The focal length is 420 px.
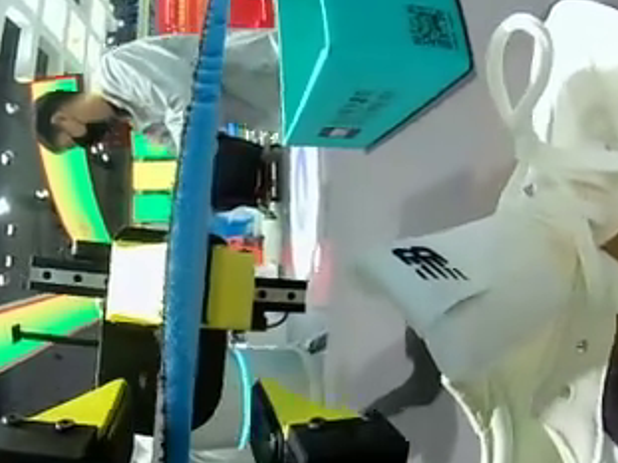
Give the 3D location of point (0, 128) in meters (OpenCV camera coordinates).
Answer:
(-4.787, -1.715, 5.253)

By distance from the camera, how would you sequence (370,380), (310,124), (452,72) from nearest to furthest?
(452,72), (310,124), (370,380)

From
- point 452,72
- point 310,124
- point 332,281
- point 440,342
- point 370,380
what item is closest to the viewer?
point 440,342

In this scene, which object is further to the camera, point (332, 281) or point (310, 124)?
point (332, 281)

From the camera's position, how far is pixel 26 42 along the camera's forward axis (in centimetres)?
547.1

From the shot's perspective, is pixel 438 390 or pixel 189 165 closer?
pixel 189 165

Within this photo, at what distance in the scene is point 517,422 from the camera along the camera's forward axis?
0.17 m

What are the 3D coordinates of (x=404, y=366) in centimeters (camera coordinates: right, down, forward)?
(12.8, 16.6, 50.8)

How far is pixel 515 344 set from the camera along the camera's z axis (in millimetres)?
118

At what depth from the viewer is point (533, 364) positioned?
0.17 metres

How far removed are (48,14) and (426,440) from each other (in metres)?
8.34

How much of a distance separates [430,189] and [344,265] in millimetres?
397

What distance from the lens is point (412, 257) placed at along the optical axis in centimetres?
12.8

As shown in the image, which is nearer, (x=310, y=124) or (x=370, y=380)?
(x=310, y=124)

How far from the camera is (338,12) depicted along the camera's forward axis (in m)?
0.32

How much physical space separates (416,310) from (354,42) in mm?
276

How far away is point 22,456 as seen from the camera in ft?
0.18

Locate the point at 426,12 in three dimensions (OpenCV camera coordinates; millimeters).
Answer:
(118, -193, 339)

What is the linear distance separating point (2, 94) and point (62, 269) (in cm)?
722.8

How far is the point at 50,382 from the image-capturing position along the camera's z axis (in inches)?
245.77

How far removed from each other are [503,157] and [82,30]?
28.695 ft

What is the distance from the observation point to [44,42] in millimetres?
5937

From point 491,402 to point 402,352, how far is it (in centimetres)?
36.1
